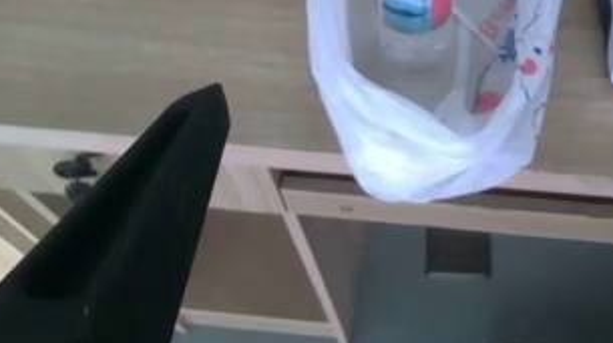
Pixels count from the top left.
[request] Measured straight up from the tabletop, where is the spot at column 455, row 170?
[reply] about 41mm
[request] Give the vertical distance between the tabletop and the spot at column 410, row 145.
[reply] about 64mm
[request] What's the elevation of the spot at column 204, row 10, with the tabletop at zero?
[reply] about 0mm
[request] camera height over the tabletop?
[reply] about 405mm
